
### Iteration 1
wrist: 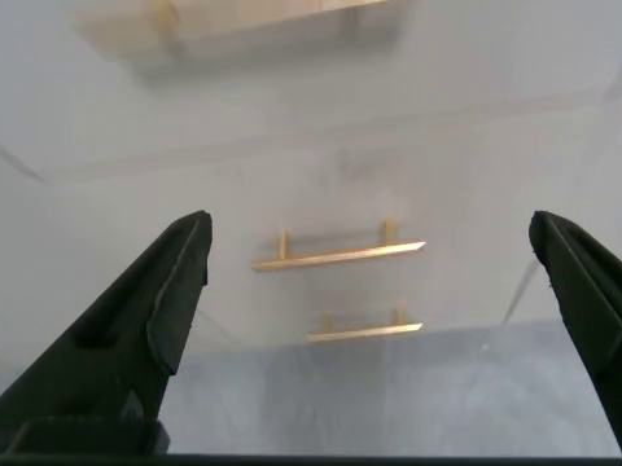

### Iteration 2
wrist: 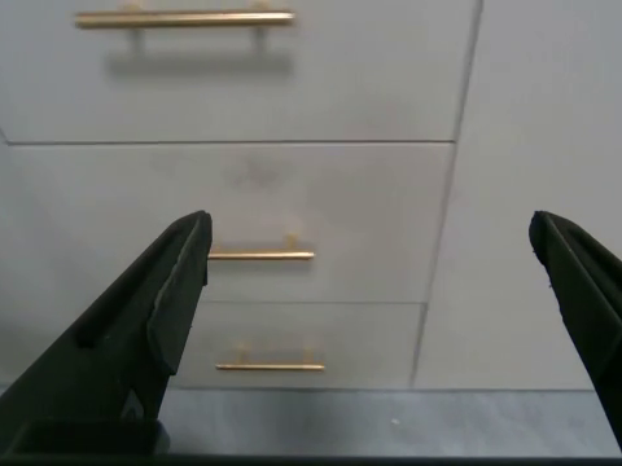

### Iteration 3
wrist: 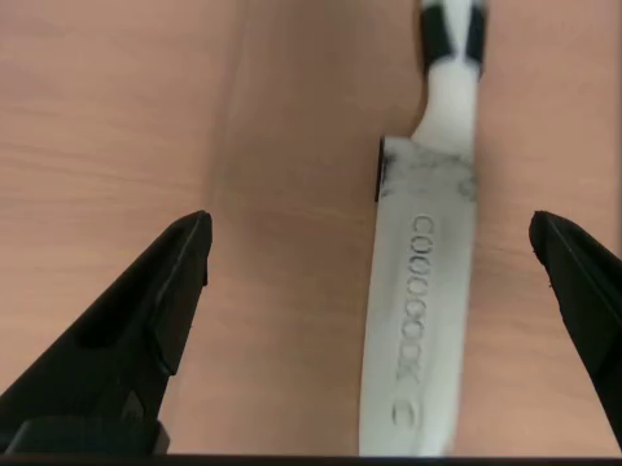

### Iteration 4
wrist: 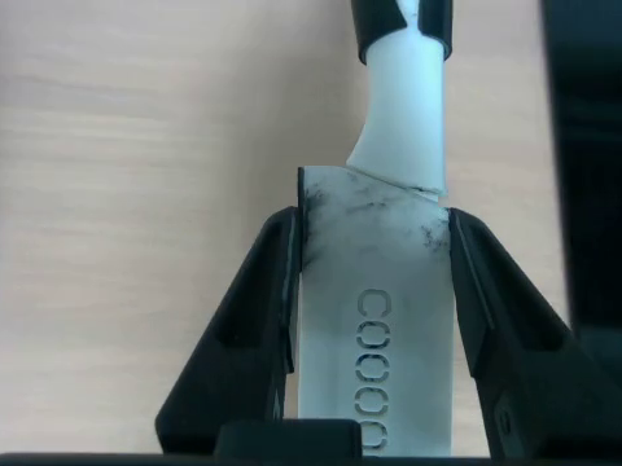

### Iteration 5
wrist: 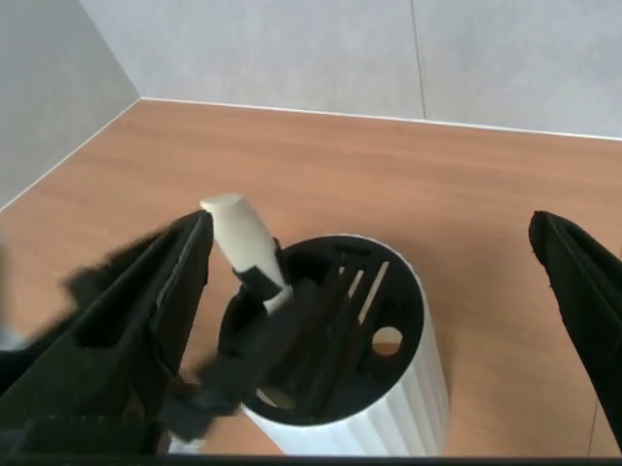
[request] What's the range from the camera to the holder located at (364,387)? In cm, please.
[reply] 26.1
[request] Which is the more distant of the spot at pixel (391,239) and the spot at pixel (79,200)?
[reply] spot at pixel (79,200)
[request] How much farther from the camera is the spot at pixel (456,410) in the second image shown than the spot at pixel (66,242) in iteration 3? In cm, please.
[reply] 50.3
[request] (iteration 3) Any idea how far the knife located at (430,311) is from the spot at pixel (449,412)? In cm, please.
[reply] 5.0
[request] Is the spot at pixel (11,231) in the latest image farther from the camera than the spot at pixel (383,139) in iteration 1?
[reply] Yes
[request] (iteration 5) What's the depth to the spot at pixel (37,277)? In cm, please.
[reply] 79.2
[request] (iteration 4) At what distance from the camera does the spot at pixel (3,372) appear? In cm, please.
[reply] 24.5
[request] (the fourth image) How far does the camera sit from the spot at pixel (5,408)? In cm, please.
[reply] 24.1
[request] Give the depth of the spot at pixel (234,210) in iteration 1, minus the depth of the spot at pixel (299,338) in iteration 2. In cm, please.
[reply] -25.9
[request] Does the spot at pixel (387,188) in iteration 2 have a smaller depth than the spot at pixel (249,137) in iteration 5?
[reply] Yes
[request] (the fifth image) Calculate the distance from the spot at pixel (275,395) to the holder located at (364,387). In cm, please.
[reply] 5.9
